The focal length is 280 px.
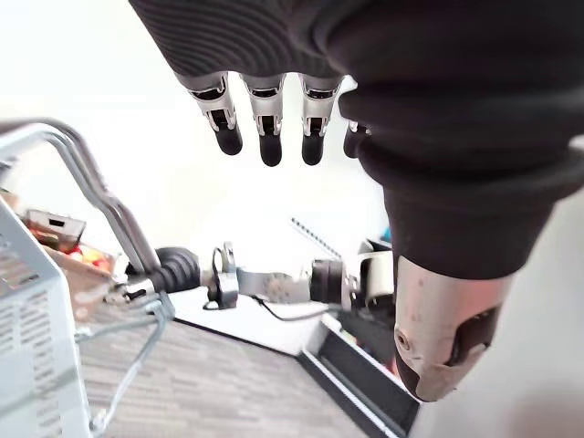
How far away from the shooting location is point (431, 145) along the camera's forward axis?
62 millimetres

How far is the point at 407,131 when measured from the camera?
61 millimetres

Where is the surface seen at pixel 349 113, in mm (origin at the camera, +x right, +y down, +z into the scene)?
(12, -28, 68)

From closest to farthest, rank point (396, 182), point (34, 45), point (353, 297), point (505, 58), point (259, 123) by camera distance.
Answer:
point (505, 58)
point (396, 182)
point (259, 123)
point (353, 297)
point (34, 45)

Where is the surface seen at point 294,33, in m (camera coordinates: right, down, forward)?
(-0.001, -0.043, 0.061)

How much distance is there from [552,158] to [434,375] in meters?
0.098

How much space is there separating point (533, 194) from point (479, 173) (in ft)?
0.040

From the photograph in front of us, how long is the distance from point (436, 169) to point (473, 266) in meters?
0.035

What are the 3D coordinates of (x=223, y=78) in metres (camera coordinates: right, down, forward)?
(-0.025, -0.049, 0.090)

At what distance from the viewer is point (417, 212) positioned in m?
0.078

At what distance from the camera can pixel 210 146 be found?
144.4 cm

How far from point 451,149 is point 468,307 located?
59 millimetres

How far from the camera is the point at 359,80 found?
0.203ft

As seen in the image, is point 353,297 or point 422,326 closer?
point 422,326

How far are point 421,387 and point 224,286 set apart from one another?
0.335 meters

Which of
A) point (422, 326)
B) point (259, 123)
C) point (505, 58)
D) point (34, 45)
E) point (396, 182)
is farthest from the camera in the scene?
point (34, 45)

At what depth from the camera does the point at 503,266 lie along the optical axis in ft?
0.267

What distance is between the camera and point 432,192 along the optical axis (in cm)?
6.8

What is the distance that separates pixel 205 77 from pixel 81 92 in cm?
150.1

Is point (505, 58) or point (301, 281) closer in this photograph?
point (505, 58)

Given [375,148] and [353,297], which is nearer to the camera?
[375,148]

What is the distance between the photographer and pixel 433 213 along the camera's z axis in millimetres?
75

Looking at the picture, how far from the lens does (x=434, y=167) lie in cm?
6.7
